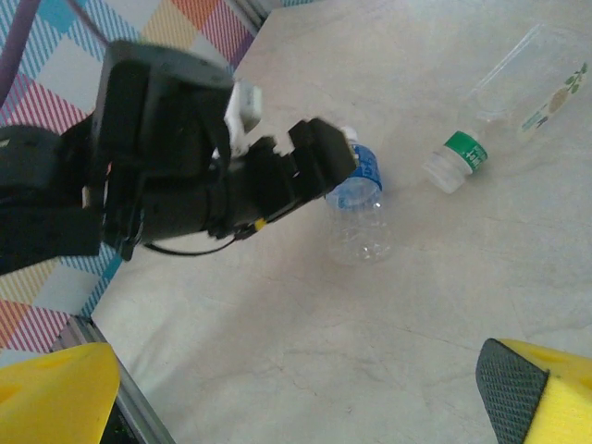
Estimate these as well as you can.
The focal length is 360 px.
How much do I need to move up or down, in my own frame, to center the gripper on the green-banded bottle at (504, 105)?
Up by 25 millimetres

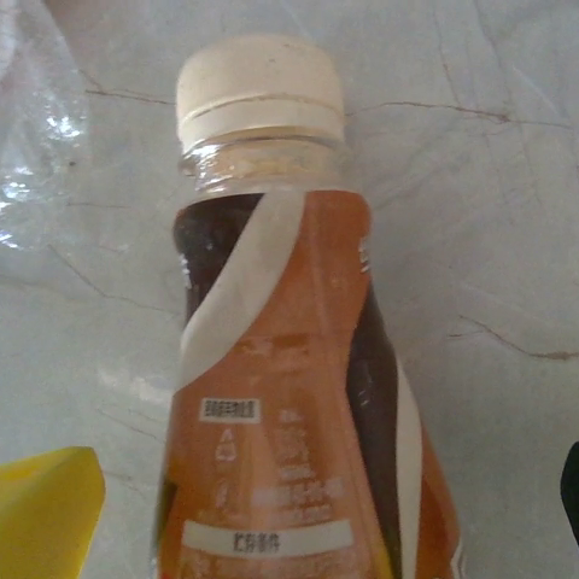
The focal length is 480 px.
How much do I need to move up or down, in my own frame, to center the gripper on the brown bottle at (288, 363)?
Up by 32 millimetres

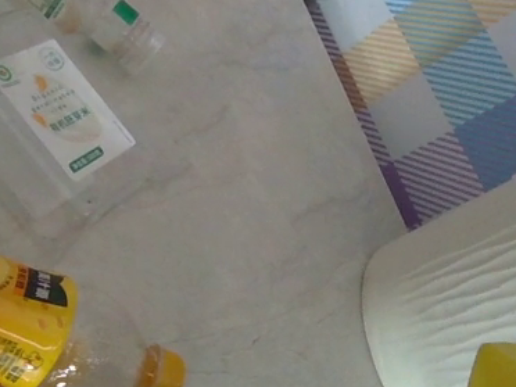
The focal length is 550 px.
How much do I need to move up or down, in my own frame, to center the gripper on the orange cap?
Down by 156 millimetres

